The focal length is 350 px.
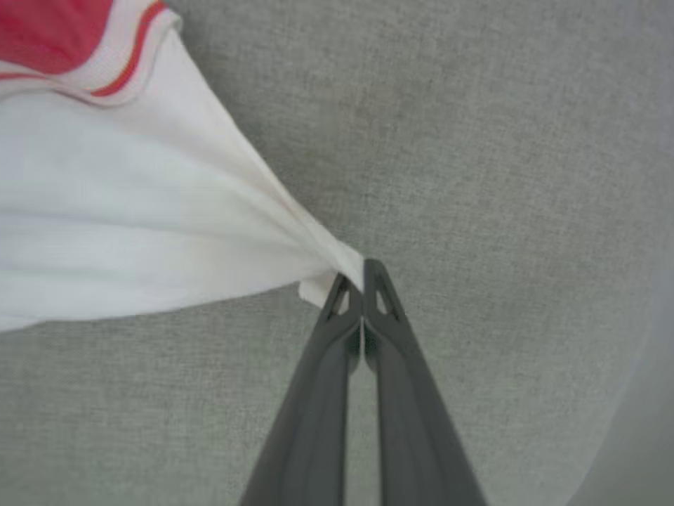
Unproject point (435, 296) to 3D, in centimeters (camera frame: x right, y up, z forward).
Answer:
(4.3, -1.9, 14.8)

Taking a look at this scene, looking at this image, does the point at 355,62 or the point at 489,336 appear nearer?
the point at 355,62

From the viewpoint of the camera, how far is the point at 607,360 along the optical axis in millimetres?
172

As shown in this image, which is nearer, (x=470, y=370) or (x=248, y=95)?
(x=248, y=95)

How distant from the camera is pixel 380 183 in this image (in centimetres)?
13.6

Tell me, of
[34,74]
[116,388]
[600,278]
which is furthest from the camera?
[600,278]

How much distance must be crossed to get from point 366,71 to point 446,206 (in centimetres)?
6.2

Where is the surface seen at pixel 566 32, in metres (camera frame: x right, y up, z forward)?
(0.099, 0.095, 0.137)

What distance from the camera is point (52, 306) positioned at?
125 millimetres

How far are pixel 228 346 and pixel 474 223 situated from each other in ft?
0.377

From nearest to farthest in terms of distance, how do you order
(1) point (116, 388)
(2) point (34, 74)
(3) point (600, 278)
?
(2) point (34, 74) < (1) point (116, 388) < (3) point (600, 278)

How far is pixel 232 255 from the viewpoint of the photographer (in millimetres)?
128

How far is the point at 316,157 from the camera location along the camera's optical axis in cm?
13.0

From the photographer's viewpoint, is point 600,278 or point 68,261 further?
point 600,278

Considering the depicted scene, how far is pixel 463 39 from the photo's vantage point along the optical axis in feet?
0.427

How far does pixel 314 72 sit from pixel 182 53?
1.72 inches

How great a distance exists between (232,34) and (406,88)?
0.214 ft

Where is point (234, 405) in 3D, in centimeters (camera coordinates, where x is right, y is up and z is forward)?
(-4.3, -6.4, 14.6)

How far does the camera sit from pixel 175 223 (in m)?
0.121

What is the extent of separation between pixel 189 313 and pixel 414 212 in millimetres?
98

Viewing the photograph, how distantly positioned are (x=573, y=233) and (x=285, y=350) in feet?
0.467

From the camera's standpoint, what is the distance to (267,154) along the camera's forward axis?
5.01 inches

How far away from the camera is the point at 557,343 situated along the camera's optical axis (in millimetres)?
162
